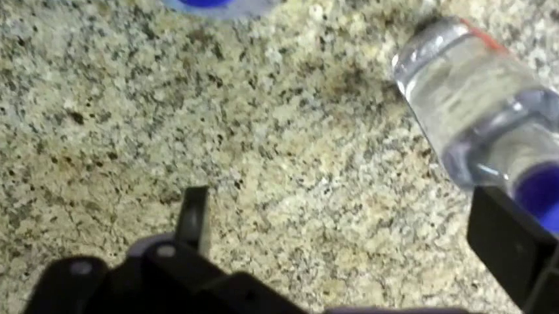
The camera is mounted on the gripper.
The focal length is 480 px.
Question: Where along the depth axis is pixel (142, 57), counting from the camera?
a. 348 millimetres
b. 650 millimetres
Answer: a

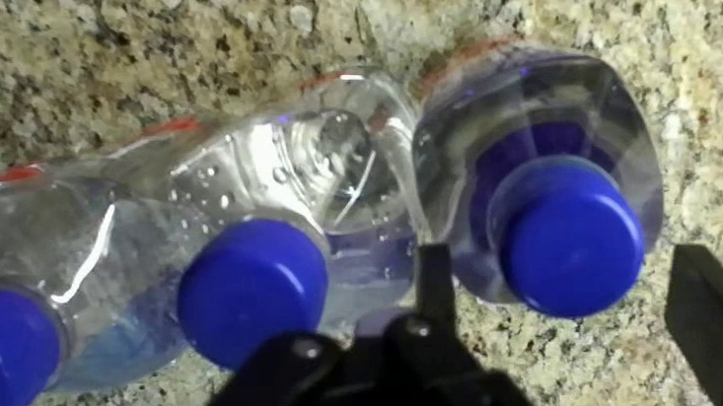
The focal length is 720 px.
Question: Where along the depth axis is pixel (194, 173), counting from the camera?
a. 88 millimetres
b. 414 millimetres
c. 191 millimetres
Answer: c

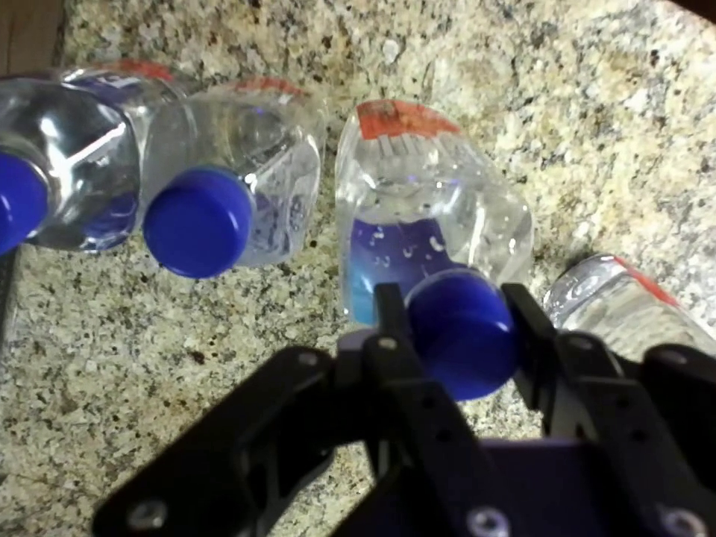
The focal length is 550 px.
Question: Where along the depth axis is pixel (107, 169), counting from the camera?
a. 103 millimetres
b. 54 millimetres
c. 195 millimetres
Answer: c

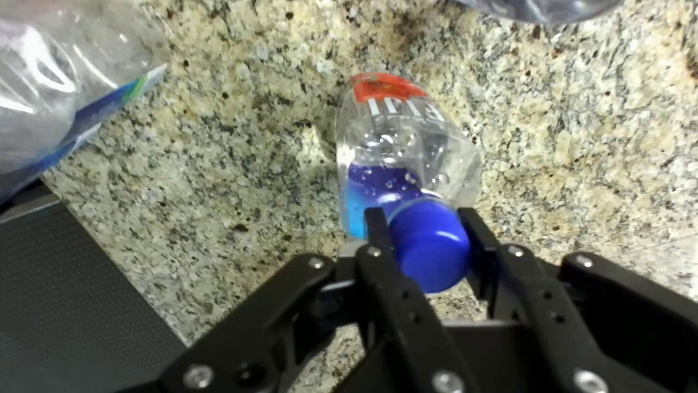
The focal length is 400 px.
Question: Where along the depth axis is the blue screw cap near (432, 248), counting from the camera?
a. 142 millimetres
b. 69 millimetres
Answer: a

